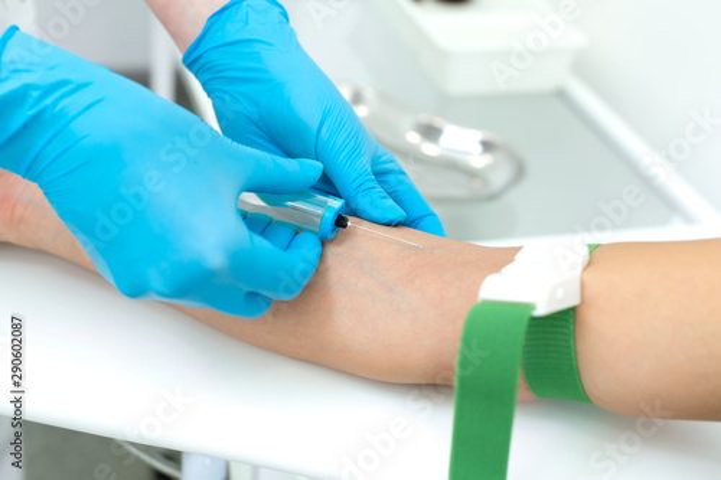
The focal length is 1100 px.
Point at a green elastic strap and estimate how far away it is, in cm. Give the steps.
Position in the image: (499, 381)
Opposite edges: (456, 479), (589, 245)
Apparent size = sqrt((589 - 456)^2 + (479 - 245)^2) = 269 px
Physical size ≈ 11.8 cm
Distance from the camera = focal length * physical size / apparent size = 1100 * 11.8 / 269 = 48.3 cm
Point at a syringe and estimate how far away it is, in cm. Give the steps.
Position in the image: (303, 212)
Opposite edges: (238, 199), (421, 247)
Apparent size = sqrt((421 - 238)^2 + (247 - 199)^2) = 189 px
Physical size ≈ 9.7 cm
Distance from the camera = focal length * physical size / apparent size = 1100 * 9.7 / 189 = 56.5 cm
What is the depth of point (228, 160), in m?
0.539
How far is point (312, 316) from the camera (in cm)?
57.2
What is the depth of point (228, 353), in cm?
56.8
